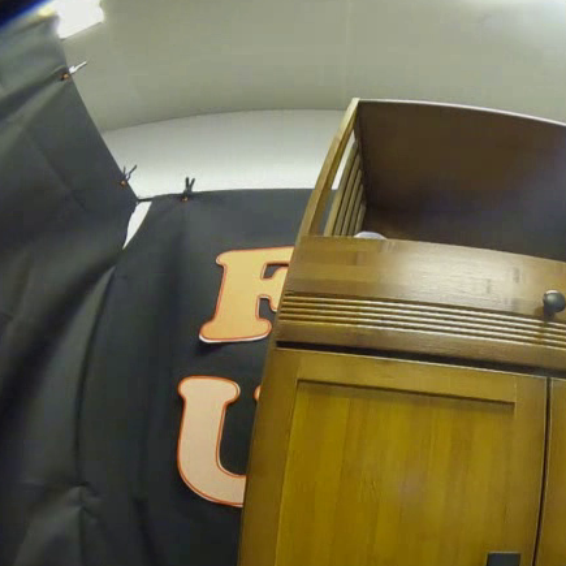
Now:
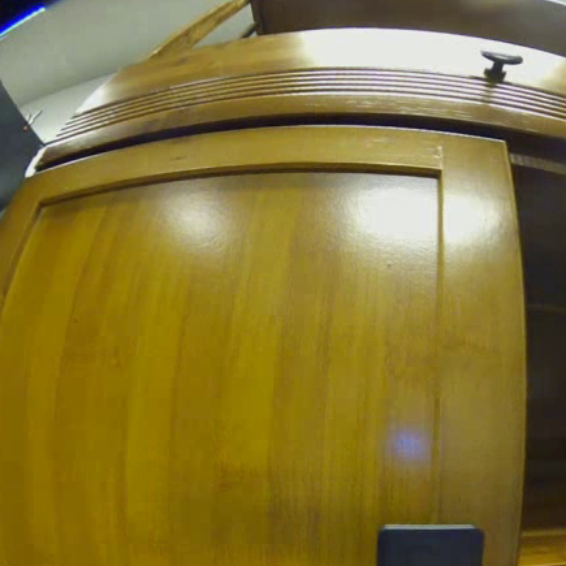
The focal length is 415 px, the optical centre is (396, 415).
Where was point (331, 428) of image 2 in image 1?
[473, 515]
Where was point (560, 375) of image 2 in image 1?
out of view
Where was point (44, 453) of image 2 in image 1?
[330, 519]
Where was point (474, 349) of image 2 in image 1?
[527, 487]
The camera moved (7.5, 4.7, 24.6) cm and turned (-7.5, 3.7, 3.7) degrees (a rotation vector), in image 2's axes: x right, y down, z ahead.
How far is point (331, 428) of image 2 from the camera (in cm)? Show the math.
Match in image 1: (473, 515)
Lens distortion: too large to triangulate
Depth ≈ 14.1 cm
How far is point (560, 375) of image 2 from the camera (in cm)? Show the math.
Match in image 1: out of view, so can't triangulate
Depth ≈ 50.3 cm
